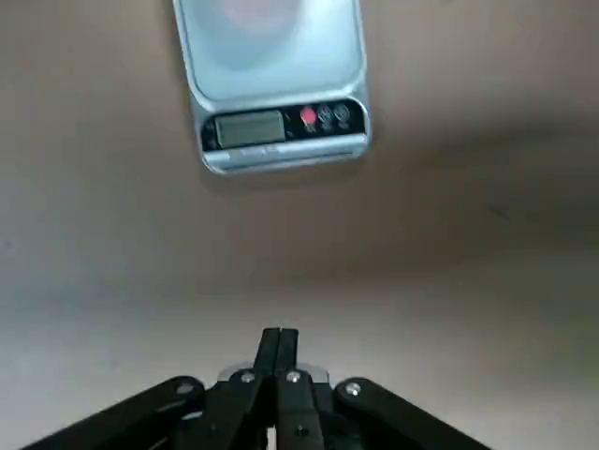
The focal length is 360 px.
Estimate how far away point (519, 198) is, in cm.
36.1
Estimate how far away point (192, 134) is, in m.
0.321
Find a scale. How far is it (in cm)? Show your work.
Position in the image: (275, 67)
Endpoints: (189, 88), (365, 69)
Span in the image = √((365 − 189)² + (88 − 69)²) = 177 px
True span ≈ 14.3 cm
Depth = focal length × true span / span in the image = 360 × 14.3 / 177 = 29.1 cm
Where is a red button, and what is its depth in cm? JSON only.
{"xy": [309, 116], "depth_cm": 31.2}
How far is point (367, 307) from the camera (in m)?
0.357
